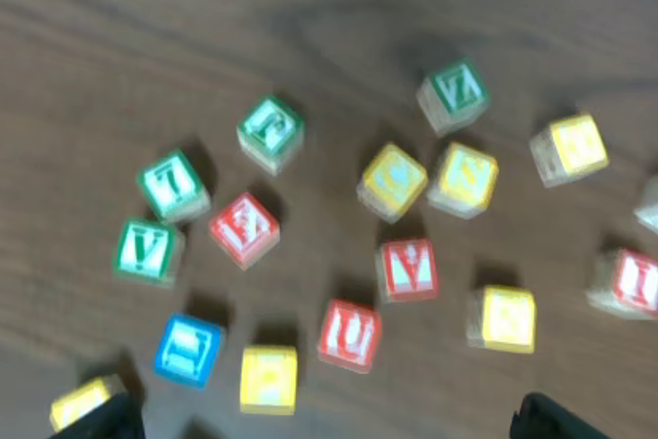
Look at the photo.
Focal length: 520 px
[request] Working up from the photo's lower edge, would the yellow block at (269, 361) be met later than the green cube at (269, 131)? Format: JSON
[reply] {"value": "no"}
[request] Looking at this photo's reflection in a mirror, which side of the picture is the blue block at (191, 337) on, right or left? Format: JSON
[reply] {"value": "right"}
